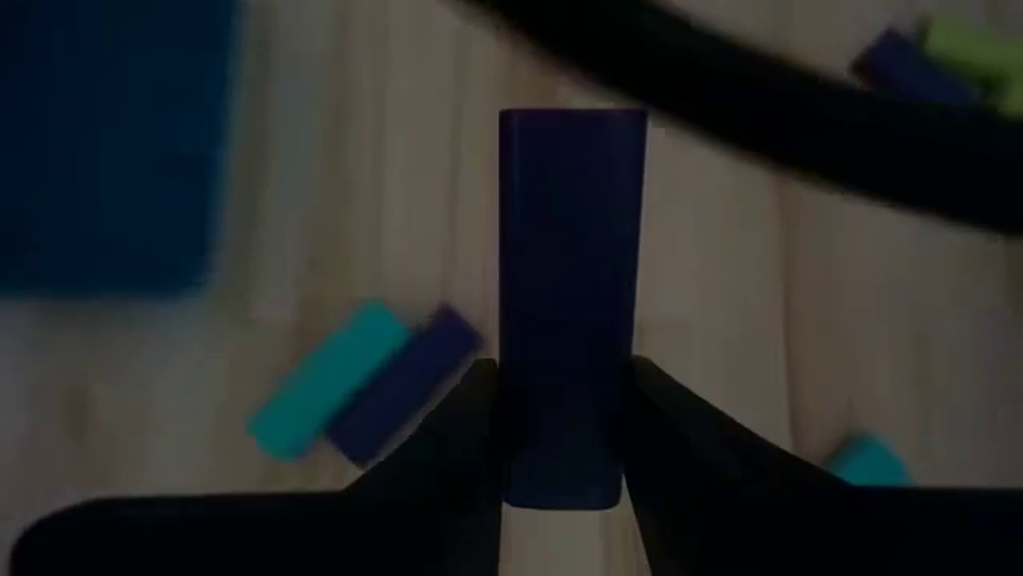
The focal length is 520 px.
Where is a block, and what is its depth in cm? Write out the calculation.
Position in the image: (336, 370)
Opposite edges: (263, 449), (389, 311)
Size in the image = sqrt((389 - 263)**2 + (449 - 311)**2) = 187 px
Real size ~ 7.8 cm
Depth = focal length * real size / size in the image = 520 * 7.8 / 187 = 21.7 cm
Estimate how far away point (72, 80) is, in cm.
24.7
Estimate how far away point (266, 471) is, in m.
0.227
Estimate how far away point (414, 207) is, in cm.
25.0
